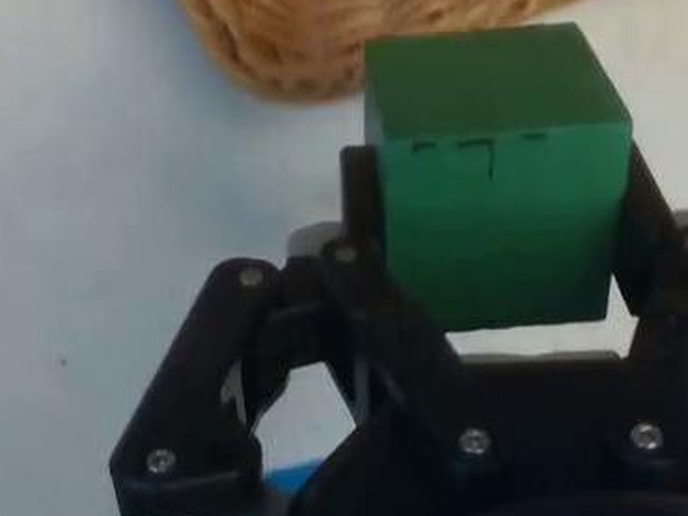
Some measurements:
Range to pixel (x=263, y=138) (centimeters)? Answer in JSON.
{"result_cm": 42.9}
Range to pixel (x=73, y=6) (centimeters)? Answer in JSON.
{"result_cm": 40.0}
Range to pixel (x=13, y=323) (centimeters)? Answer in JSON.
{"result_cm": 46.1}
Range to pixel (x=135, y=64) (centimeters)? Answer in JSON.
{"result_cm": 41.2}
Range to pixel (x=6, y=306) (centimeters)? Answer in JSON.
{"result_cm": 45.6}
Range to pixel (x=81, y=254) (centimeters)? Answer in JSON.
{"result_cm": 44.7}
